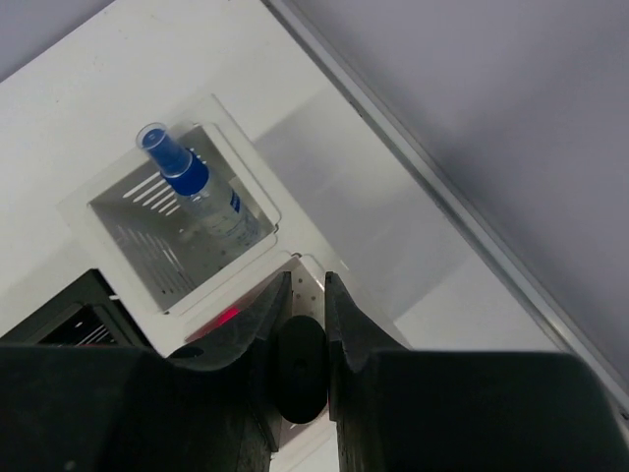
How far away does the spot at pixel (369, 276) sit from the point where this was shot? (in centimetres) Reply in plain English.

In camera coordinates, the spot at pixel (369, 276) has a depth of 33.2 centimetres.

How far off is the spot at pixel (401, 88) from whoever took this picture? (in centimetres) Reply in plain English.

From the lens, the spot at pixel (401, 88) is about 34.0 centimetres away.

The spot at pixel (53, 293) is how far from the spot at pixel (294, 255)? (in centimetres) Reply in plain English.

Between the spot at pixel (294, 255) and the spot at pixel (53, 293), the distance is 25.6 centimetres.

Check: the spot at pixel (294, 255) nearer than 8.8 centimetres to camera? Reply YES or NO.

NO.

